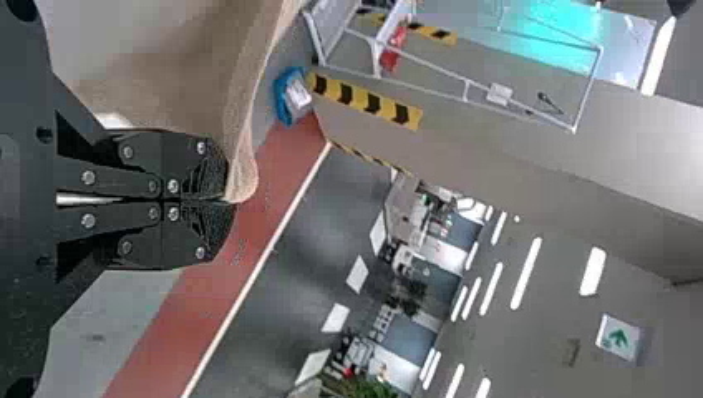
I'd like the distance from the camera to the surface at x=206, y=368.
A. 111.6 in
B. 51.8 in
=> A. 111.6 in
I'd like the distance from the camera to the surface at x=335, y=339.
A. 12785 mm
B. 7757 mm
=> B. 7757 mm
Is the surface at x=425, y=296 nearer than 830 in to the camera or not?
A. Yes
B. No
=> A. Yes
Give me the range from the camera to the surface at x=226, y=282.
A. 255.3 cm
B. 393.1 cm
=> A. 255.3 cm
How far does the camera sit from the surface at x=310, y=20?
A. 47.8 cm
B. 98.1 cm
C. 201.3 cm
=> C. 201.3 cm
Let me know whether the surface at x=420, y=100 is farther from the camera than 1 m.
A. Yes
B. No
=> A. Yes
